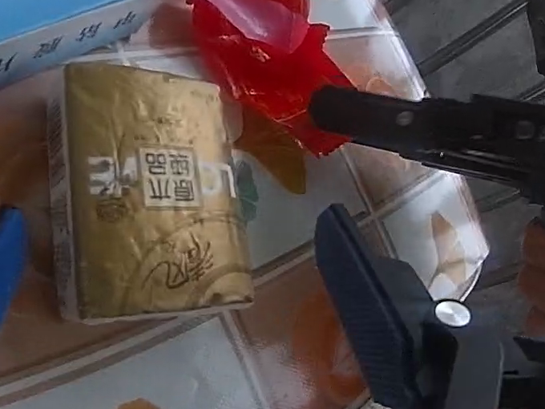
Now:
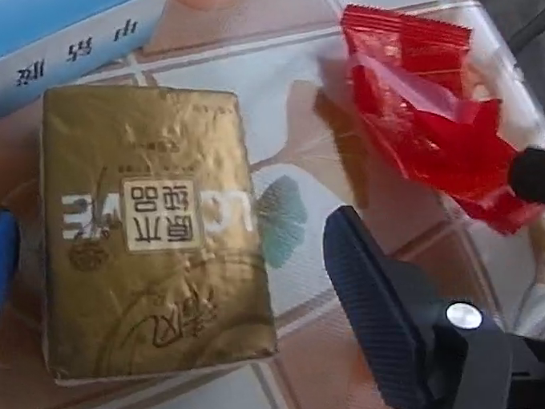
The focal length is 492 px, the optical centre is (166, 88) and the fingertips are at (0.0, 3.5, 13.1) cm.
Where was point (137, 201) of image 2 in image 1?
[151, 165]
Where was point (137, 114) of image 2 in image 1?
[148, 92]
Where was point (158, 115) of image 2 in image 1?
[164, 96]
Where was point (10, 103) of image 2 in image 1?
[21, 73]
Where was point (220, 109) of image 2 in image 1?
[210, 96]
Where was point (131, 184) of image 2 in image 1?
[145, 150]
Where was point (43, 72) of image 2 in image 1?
[56, 48]
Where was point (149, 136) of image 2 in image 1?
[158, 112]
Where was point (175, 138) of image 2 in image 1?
[178, 116]
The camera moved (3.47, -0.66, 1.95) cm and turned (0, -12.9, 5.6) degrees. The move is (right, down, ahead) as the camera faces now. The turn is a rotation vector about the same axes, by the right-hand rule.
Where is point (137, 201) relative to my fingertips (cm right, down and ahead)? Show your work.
Same point in image 1: (151, 165)
Lens distortion: small
With the camera's turn undone = (151, 165) rotated by (0, 12.9, -5.6) degrees = (271, 162)
Parallax in x = 271 - 137 = 134 px
Pixels from centre = 271 - 166 = 105 px
Depth = (focal length * move right - pixels from centre * move ahead) / parallax = (492 * 3.47 - 105 * 1.95) / 134 = (1707.24 - 204.75) / 134 = 1502.49 / 134 = 11.2 cm
Right of the camera = (x - centre x) * depth / focal length = (137 - 166) * 11.2 / 492 = -0.7 cm
Down from the camera = (y - centre y) * depth / focal length = (201 - 88) * 11.2 / 492 = 2.6 cm
From the fingertips = (right, down, depth) - fingertips = (-0.7, 2.6, 11.2) - (0.0, 3.5, 13.1) = (-0.7, -0.9, -1.9) cm
If I closed now, would that point be between the fingertips? maybe
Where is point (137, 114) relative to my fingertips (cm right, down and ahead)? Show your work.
Same point in image 1: (148, 92)
Lens distortion: small
With the camera's turn undone = (148, 92) rotated by (0, 12.9, -5.6) degrees = (260, 88)
Parallax in x = 260 - 137 = 123 px
Pixels from centre = 260 - 166 = 94 px
Depth = (focal length * move right - pixels from centre * move ahead) / parallax = (492 * 3.47 - 94 * 1.95) / 123 = (1707.24 - 183.3) / 123 = 1523.94 / 123 = 12.4 cm
Right of the camera = (x - centre x) * depth / focal length = (137 - 166) * 12.4 / 492 = -0.7 cm
Down from the camera = (y - centre y) * depth / focal length = (114 - 88) * 12.4 / 492 = 0.7 cm
From the fingertips = (right, down, depth) - fingertips = (-0.7, 0.7, 12.4) - (0.0, 3.5, 13.1) = (-0.7, -2.8, -0.7) cm
If I closed now, would that point be between the fingertips? no
